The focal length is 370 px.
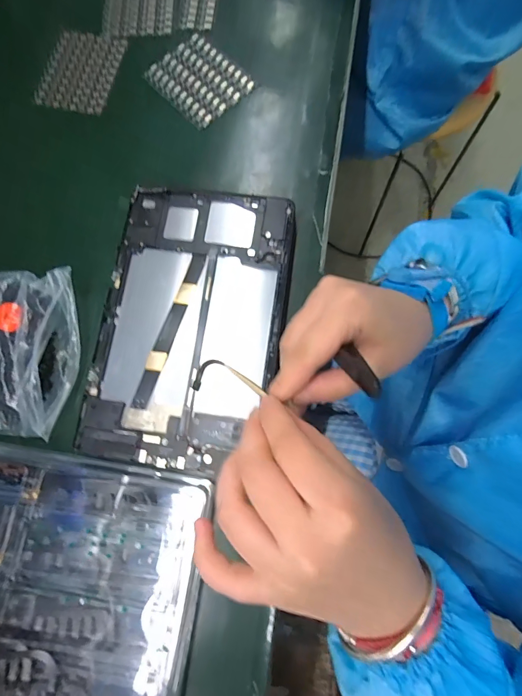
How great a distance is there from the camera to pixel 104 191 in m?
0.361

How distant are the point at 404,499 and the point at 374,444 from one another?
2.81 inches

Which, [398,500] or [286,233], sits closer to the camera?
[286,233]

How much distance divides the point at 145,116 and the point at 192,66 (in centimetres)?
8.2

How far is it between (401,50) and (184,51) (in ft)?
1.095

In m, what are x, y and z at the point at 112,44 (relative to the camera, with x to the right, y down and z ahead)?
(-0.164, -0.335, 0.404)

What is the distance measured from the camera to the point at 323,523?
0.147m

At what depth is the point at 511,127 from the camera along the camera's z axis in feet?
4.150

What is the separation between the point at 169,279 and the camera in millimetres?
320

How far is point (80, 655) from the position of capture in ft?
0.826

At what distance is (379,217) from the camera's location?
1.092m

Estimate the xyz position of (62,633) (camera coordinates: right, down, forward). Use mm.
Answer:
(-139, 199, 255)

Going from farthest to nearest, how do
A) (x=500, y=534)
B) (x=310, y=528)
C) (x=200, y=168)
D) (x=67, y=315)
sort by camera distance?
(x=200, y=168), (x=67, y=315), (x=500, y=534), (x=310, y=528)

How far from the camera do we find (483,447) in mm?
286

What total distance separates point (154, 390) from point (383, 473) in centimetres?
28.4

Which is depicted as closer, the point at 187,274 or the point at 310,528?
the point at 310,528

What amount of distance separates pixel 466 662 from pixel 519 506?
0.108m

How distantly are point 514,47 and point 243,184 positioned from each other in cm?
48.2

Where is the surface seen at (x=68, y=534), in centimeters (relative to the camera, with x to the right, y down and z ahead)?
(-14.3, 13.9, 27.3)

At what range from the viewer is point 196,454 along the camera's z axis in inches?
11.20

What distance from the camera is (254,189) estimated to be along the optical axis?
37.0 cm

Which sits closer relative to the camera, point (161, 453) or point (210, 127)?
point (161, 453)

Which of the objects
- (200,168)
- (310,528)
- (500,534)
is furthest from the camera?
(200,168)
